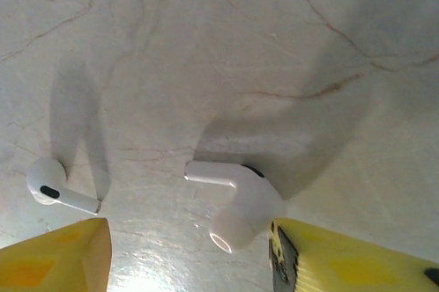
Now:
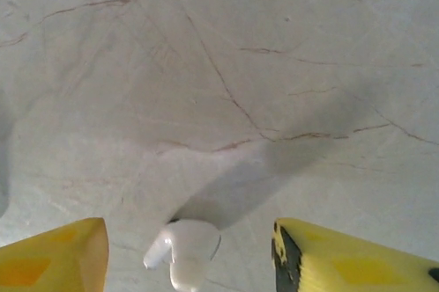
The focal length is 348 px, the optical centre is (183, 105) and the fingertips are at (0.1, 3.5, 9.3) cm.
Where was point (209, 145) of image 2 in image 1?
[303, 90]
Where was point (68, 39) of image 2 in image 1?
out of view
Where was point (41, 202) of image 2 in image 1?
[138, 177]
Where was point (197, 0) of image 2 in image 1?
out of view
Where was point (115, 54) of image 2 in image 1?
out of view
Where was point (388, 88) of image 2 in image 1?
out of view
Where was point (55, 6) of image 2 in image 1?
out of view
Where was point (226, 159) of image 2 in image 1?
[329, 105]
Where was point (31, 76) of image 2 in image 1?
[105, 42]
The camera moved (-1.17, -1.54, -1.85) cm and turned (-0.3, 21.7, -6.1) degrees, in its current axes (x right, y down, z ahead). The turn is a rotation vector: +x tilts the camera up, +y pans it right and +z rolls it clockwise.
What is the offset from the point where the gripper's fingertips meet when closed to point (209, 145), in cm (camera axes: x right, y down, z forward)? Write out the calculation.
In image 1: (303, 90)
Lens distortion: small
Without the rotation = (303, 90) rotated by (0.3, -21.7, 6.1) degrees = (168, 94)
Shift in y = 94 − 145 = -51 px
Pixels from centre = 94 − 105 = -11 px
Depth = (focal length × move down − pixels from centre × move ahead) / shift = (348 × (-1.54) − (-11) × (-1.85)) / (-51) = (-535.92 − 20.35) / (-51) = -556.27 / (-51) = 10.9 cm
Right of the camera = (x − centre x) × depth / focal length = (209 − 183) × 10.9 / 348 = 0.8 cm
Down from the camera = (y − centre y) × depth / focal length = (145 − 105) × 10.9 / 348 = 1.3 cm
Offset = (right, down, depth) − fingertips = (0.8, 1.3, 10.9) − (0.1, 3.5, 9.3) = (0.7, -2.2, 1.6) cm
Would closing now pinch that exact spot? no
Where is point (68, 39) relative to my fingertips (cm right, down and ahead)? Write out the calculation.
In image 1: out of view, so can't triangulate
Estimated depth ≈ 10.4 cm
Right of the camera = (x − centre x) × depth / focal length = (68 − 183) × 10.4 / 348 = -3.4 cm
Down from the camera = (y − centre y) × depth / focal length = (39 − 105) × 10.4 / 348 = -2.0 cm
Offset = (right, down, depth) − fingertips = (-3.4, -2.0, 10.4) − (0.1, 3.5, 9.3) = (-3.5, -5.5, 1.1) cm
Would closing now pinch that exact spot? no
